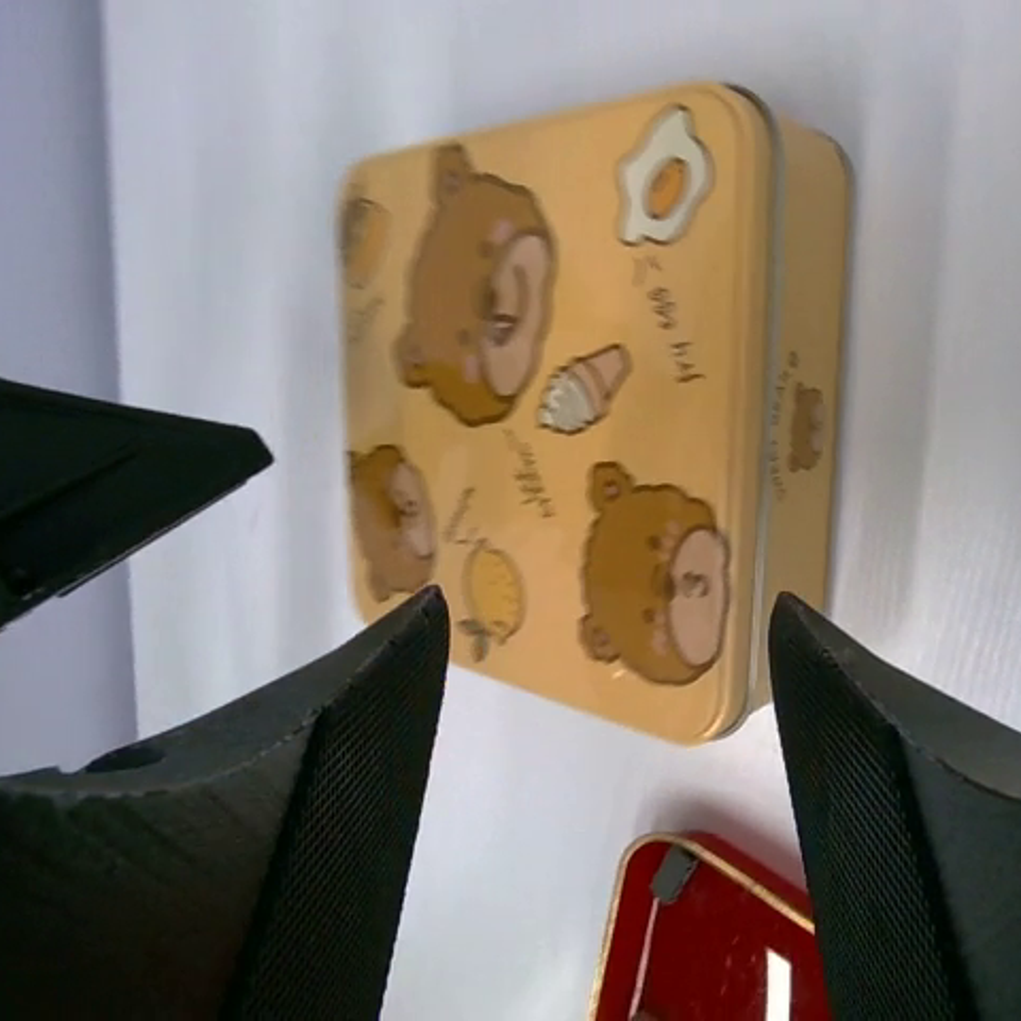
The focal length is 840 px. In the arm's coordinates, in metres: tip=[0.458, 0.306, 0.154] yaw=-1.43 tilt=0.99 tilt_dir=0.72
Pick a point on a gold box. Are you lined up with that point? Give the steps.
Gold box: at (598, 292)
Where the gripper would land if it went straight down: (894, 537)
Gap right in the picture ≈ -0.062 m
Gap up in the picture ≈ 0.069 m
Picture right, in the arm's axes = (cos(yaw), sin(yaw)) = (cos(-1.43), sin(-1.43)) = (0.140, -0.990)
Picture up, in the arm's axes = (-sin(yaw), cos(yaw)) = (0.990, 0.140)
Move = gap right × picture right + gap up × picture up = -0.062 × (0.140, -0.990) + 0.069 × (0.990, 0.140) = (0.060, 0.071) m
Target = tip + move = (0.458, 0.306) + (0.060, 0.071) = (0.518, 0.377) m
Length of the move = √(0.060² + 0.071²) = 0.093 m
Lined up (within 0.02 m)? 0.093 ≥ 0.02, so no
